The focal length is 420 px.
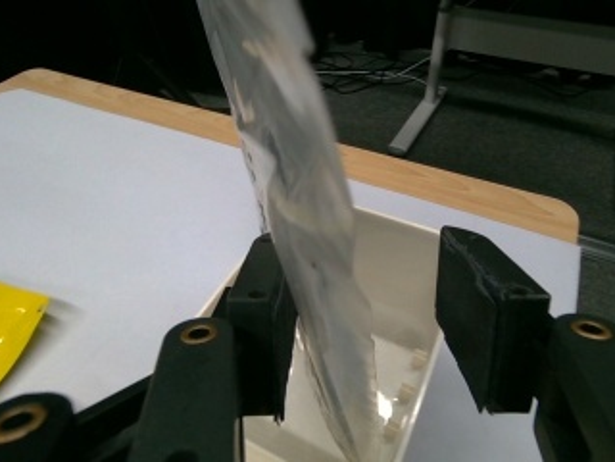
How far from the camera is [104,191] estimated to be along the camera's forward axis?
435mm

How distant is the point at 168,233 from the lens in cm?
39.0

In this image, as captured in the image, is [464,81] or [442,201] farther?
[464,81]

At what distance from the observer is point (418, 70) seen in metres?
1.911

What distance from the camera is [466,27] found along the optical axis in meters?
1.451

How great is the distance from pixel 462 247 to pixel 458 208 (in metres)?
0.343

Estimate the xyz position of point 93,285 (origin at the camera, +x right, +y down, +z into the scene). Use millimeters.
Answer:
(-177, 45, 356)

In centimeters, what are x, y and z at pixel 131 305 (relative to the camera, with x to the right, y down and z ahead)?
(-13.9, 5.9, 33.9)

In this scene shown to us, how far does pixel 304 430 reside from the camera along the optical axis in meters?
0.257

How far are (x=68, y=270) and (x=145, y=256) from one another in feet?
0.210

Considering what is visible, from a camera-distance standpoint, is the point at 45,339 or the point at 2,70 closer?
the point at 45,339

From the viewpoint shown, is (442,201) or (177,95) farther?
(177,95)

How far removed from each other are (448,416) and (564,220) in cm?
24.5

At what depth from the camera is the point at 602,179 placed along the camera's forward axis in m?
1.364

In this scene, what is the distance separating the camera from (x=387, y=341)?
0.298 metres

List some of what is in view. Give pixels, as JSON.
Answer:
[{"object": "bag", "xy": [310, 210]}]

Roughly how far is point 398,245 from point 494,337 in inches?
7.71

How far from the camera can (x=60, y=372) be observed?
30.5 centimetres
